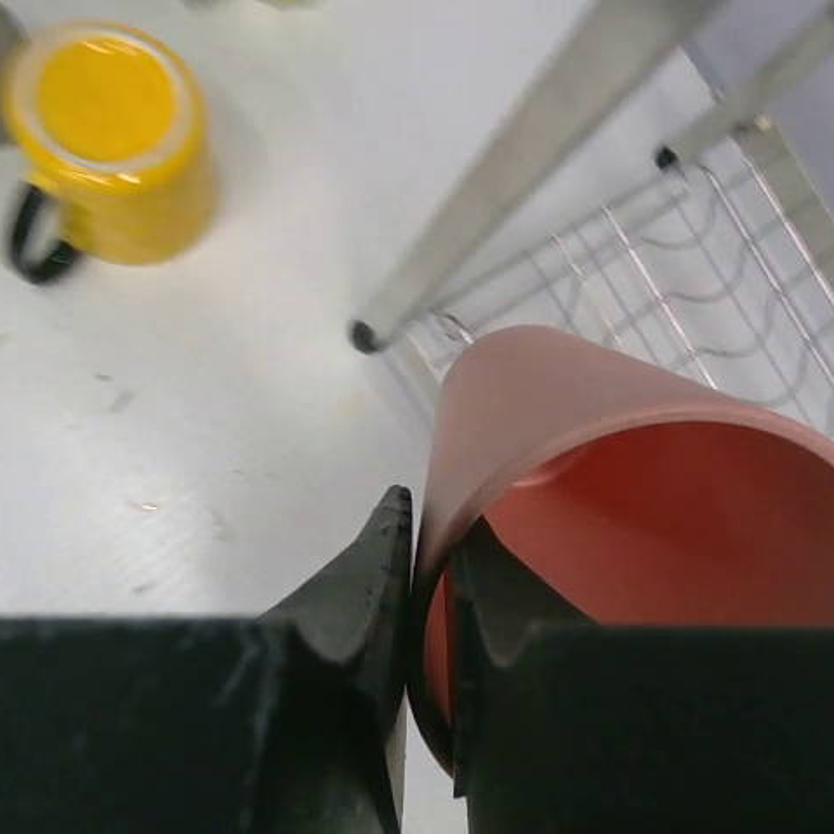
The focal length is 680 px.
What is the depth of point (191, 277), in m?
0.376
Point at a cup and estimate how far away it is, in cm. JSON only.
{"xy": [668, 503], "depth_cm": 17.7}
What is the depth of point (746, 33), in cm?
48.9
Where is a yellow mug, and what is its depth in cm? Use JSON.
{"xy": [105, 108], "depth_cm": 29.6}
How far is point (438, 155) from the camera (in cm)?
43.1
